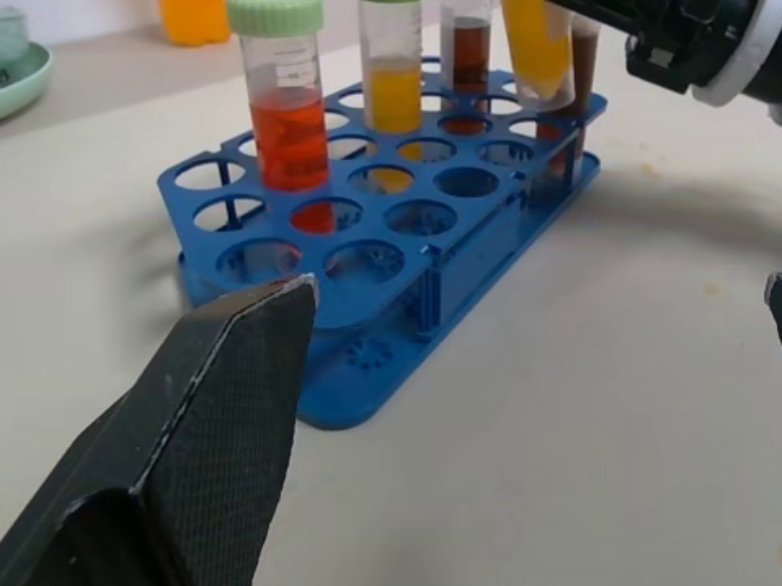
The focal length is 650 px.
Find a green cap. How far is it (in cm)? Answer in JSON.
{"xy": [263, 10], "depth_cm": 21.8}
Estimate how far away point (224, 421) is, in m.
0.070
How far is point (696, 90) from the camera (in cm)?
28.4
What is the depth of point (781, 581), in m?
0.172
